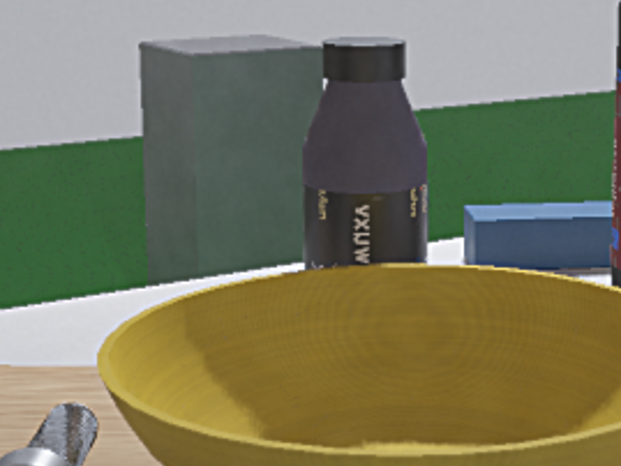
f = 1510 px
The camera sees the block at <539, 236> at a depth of 28.0 inches.
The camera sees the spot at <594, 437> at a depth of 13.4 inches.
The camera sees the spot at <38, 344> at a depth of 24.4 inches.
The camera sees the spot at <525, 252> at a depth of 28.1 inches.
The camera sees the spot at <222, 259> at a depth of 112.5 inches.
